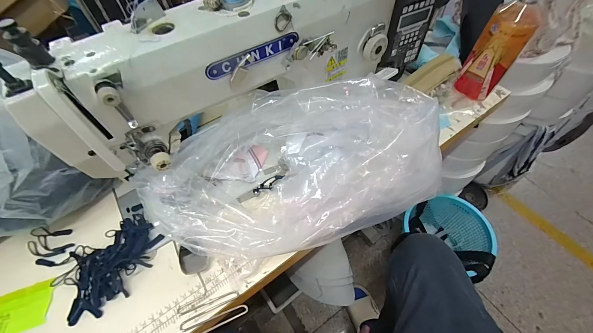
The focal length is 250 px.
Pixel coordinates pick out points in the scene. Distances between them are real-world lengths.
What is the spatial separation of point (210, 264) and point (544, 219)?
132.6cm

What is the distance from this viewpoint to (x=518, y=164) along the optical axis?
926 millimetres

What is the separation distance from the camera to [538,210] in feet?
3.467

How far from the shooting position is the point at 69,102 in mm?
227

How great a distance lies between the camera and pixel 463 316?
16.80 inches

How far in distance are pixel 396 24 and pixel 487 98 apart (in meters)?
0.243

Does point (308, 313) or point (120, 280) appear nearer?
point (120, 280)

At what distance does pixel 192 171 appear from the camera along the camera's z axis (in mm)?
363

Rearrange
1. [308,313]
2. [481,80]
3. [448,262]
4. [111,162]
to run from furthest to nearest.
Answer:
[308,313] > [448,262] > [481,80] > [111,162]

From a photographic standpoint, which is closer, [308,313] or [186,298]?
[186,298]

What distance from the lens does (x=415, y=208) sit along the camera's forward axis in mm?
869

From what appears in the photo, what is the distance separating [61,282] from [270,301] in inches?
26.12

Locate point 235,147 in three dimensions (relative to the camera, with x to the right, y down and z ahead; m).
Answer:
(-0.092, -0.029, 0.382)

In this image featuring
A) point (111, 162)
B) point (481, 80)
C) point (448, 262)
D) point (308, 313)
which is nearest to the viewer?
point (111, 162)

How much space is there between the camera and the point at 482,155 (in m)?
0.729

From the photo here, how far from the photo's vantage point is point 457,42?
0.549m

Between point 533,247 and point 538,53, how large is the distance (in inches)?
32.17

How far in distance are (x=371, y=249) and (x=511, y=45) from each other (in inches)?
32.10

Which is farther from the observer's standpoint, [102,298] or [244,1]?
[102,298]

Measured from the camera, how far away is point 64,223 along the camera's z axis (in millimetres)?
387

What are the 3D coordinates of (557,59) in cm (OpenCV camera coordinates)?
(54.7, -22.5, 53.2)

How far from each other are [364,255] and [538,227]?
0.712 m

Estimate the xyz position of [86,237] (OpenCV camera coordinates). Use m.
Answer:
(-0.300, 0.102, 0.364)
